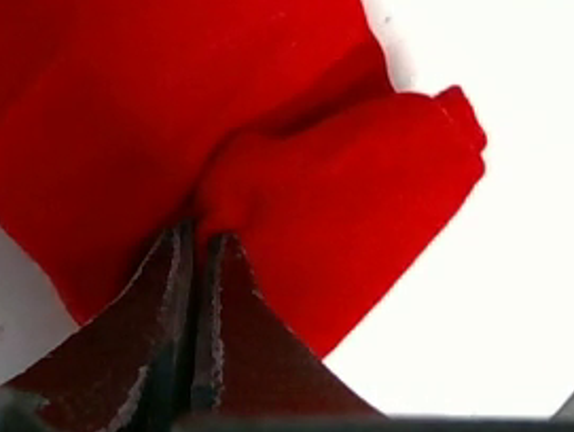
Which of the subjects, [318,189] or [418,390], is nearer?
[318,189]

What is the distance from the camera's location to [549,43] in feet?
0.699

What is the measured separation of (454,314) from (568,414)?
0.085 metres

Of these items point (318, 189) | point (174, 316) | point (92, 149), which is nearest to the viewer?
point (174, 316)

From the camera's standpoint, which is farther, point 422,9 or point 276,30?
point 422,9

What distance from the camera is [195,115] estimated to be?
14.1cm

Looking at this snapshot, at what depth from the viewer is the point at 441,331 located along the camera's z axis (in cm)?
22.2

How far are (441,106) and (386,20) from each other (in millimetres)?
24

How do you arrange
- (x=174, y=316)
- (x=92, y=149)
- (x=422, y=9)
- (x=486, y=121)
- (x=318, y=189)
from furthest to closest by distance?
(x=486, y=121)
(x=422, y=9)
(x=318, y=189)
(x=92, y=149)
(x=174, y=316)

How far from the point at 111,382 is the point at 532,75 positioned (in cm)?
16.2

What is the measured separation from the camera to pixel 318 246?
0.513 ft

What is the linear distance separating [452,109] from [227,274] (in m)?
0.070

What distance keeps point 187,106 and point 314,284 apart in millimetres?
43

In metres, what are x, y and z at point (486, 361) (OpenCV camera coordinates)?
(0.056, 0.040, 0.240)

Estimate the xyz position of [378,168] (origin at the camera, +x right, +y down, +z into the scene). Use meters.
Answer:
(0.017, -0.009, 0.159)

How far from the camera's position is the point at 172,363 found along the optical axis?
89mm

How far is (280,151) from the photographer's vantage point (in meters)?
0.150

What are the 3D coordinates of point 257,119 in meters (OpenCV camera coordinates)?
(-0.005, -0.018, 0.150)

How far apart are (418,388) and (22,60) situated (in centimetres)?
14.3

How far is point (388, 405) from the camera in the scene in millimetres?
218

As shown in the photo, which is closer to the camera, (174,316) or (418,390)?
(174,316)

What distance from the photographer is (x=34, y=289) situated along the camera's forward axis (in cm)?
14.2

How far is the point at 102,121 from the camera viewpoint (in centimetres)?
13.2
